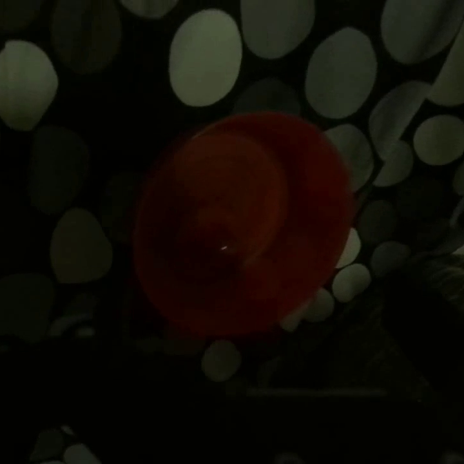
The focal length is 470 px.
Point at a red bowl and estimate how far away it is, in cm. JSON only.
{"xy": [244, 227], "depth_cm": 28.2}
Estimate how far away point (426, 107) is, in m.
0.266
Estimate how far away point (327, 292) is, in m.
0.313
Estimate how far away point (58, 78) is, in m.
0.234
